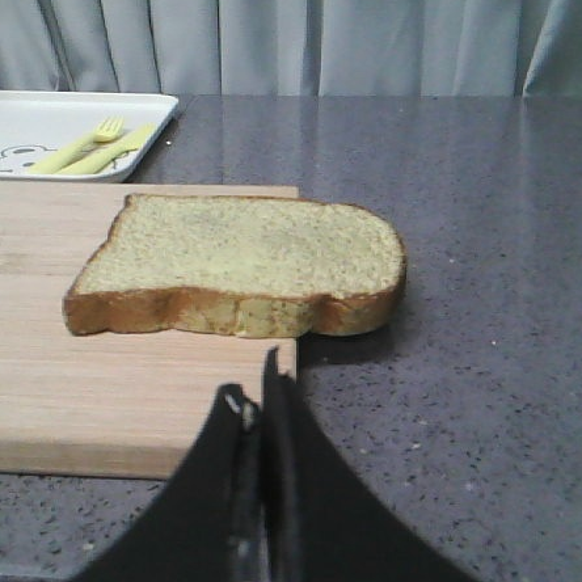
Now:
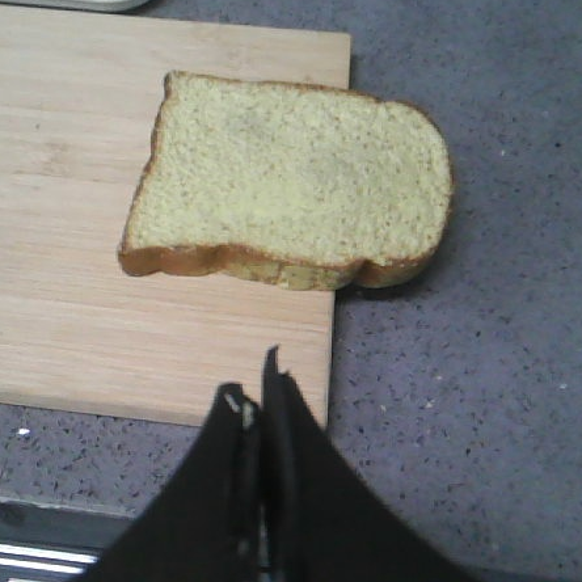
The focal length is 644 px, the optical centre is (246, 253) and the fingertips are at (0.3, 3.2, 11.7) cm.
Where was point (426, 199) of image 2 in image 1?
[379, 258]
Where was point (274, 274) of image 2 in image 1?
[230, 318]
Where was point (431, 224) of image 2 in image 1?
[387, 273]
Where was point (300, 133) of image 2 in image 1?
[253, 221]
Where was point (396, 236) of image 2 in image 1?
[353, 280]
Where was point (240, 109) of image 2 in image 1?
[196, 211]
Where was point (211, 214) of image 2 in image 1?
[164, 270]
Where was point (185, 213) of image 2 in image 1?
[137, 270]
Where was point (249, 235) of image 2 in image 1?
[203, 281]
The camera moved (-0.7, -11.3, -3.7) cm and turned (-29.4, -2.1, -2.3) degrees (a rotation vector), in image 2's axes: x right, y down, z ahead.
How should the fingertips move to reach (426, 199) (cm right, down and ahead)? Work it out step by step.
In image 1: (379, 258)
Lens distortion: small
Corrected for the turn = (379, 258) rotated by (29.4, 2.1, 2.3) degrees = (432, -98)
Disparity in y = -98 − 199 = -297 px
Pixels from centre = -98 − 253 = -351 px
Depth = (focal length × move down − pixels from centre × move ahead) / disparity = (644 × (-11.3) − (-351) × (-3.7)) / (-297) = (-7277.2 − 1298.7) / (-297) = -8575.9 / (-297) = 28.9 cm
Right of the camera = (x − centre x) × depth / focal length = (426 − 246) × 28.9 / 644 = 8.1 cm
Down from the camera = (y − centre y) × depth / focal length = (199 − 253) × 28.9 / 644 = -2.4 cm
Offset = (right, down, depth) − fingertips = (8.1, -2.4, 28.9) − (0.3, 3.2, 11.7) = (7.8, -5.6, 17.2) cm
If I closed now, would that point be between the fingertips? no
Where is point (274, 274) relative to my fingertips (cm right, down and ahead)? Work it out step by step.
In image 1: (230, 318)
Lens distortion: small
Corrected for the turn = (230, 318) rotated by (29.4, 2.1, 2.3) degrees = (258, -29)
Disparity in y = -29 − 274 = -303 px
Pixels from centre = -29 − 253 = -282 px
Depth = (focal length × move down − pixels from centre × move ahead) / disparity = (644 × (-11.3) − (-282) × (-3.7)) / (-303) = (-7277.2 − 1043.4) / (-303) = -8320.6 / (-303) = 27.5 cm
Right of the camera = (x − centre x) × depth / focal length = (274 − 246) × 27.5 / 644 = 1.2 cm
Down from the camera = (y − centre y) × depth / focal length = (274 − 253) × 27.5 / 644 = 0.9 cm
Offset = (right, down, depth) − fingertips = (1.2, 0.9, 27.5) − (0.3, 3.2, 11.7) = (0.9, -2.3, 15.8) cm
If I closed now, would that point be between the fingertips? no
